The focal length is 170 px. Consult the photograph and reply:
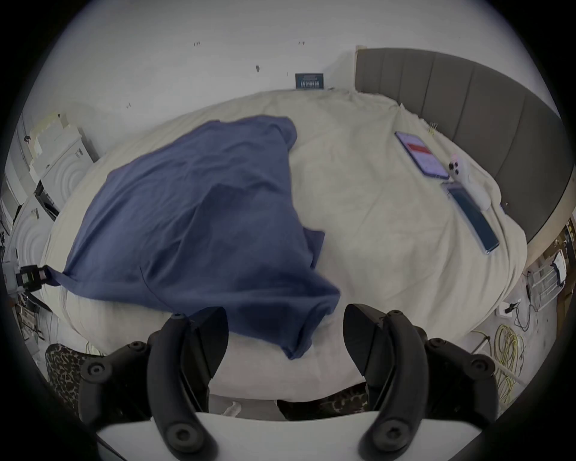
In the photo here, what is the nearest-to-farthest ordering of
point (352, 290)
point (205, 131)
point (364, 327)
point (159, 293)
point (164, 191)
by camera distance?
1. point (364, 327)
2. point (352, 290)
3. point (159, 293)
4. point (164, 191)
5. point (205, 131)

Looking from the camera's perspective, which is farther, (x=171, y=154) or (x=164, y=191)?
(x=171, y=154)

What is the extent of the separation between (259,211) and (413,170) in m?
0.280

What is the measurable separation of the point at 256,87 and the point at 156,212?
1.024 m

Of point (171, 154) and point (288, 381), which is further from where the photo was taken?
point (171, 154)

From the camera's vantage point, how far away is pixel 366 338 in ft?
0.283

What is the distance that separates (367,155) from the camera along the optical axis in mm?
268

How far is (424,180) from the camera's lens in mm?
227

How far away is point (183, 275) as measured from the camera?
192mm

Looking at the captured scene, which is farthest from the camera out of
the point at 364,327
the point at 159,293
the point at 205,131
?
the point at 205,131

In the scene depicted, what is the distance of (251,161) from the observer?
0.253 m

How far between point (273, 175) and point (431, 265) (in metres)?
0.233

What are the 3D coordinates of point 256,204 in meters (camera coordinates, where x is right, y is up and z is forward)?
(-0.042, 0.036, 0.223)

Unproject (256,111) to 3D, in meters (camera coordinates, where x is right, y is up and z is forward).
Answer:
(-0.105, 0.398, 0.472)

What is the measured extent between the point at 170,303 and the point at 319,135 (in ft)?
1.272

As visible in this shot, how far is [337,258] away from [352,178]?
0.135 metres

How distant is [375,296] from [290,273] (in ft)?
0.292

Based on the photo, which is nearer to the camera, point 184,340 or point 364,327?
point 184,340

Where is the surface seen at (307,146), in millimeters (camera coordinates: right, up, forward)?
(35, 159, 292)

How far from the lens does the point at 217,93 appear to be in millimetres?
781

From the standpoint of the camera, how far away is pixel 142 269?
0.161 metres

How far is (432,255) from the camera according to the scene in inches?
6.01

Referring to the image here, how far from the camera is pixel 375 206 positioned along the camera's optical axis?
0.201 m
